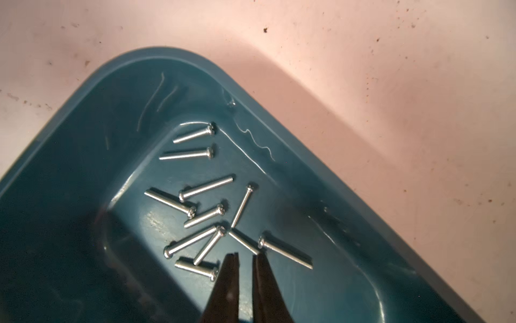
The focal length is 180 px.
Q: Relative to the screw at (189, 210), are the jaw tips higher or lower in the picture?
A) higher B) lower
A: B)
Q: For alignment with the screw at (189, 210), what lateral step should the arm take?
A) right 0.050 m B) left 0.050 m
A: B)
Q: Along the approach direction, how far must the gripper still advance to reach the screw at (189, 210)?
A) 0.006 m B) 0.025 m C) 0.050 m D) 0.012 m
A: C)
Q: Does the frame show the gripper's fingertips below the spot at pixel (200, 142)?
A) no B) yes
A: B)
